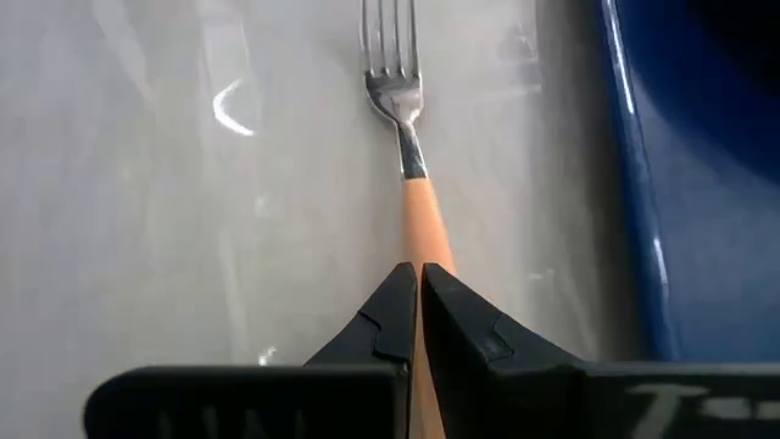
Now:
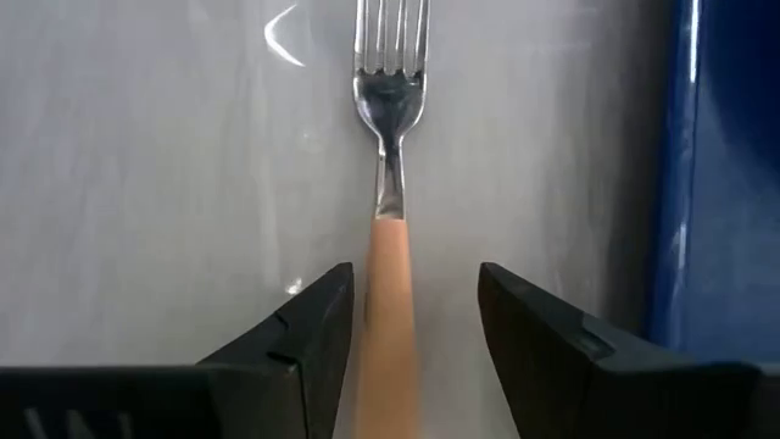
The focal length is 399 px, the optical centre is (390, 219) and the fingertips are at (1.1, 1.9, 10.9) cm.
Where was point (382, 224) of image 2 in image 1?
[409, 187]
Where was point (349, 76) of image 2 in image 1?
[358, 75]
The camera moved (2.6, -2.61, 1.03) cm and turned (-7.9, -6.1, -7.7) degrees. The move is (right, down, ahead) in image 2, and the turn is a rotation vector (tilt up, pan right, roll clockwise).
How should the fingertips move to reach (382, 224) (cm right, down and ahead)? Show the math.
In image 1: (409, 187)
Lens distortion: small
Corrected for the turn = (409, 187) rotated by (7.9, 6.1, 7.7) degrees = (461, 136)
Parallax in y = 136 - 224 = -88 px
Pixels from centre = 136 - 219 = -83 px
Depth = (focal length * move down - pixels from centre * move ahead) / parallax = (399 * (-2.61) - (-83) * 1.03) / (-88) = (-1041.39 - (-85.49)) / (-88) = -955.9 / (-88) = 10.9 cm
Right of the camera = (x - centre x) * depth / focal length = (382 - 390) * 10.9 / 399 = -0.2 cm
Down from the camera = (y - centre y) * depth / focal length = (224 - 219) * 10.9 / 399 = 0.1 cm
From the fingertips = (right, down, depth) - fingertips = (-0.2, 0.1, 10.9) - (1.1, 1.9, 10.9) = (-1.3, -1.8, 0.0) cm
Between the fingers? maybe
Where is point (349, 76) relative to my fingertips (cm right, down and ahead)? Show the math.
In image 1: (358, 75)
Lens distortion: small
Corrected for the turn = (358, 75) rotated by (7.9, 6.1, 7.7) degrees = (424, 9)
Parallax in x = 424 - 349 = 75 px
Pixels from centre = 424 - 390 = 34 px
Depth = (focal length * move right - pixels from centre * move ahead) / parallax = (399 * 2.6 - 34 * 1.03) / 75 = (1037.4 - 35.02) / 75 = 1002.38 / 75 = 13.4 cm
Right of the camera = (x - centre x) * depth / focal length = (349 - 390) * 13.4 / 399 = -1.4 cm
Down from the camera = (y - centre y) * depth / focal length = (76 - 219) * 13.4 / 399 = -4.8 cm
From the fingertips = (right, down, depth) - fingertips = (-1.4, -4.8, 13.4) - (1.1, 1.9, 10.9) = (-2.5, -6.7, 2.5) cm
Between the fingers? no
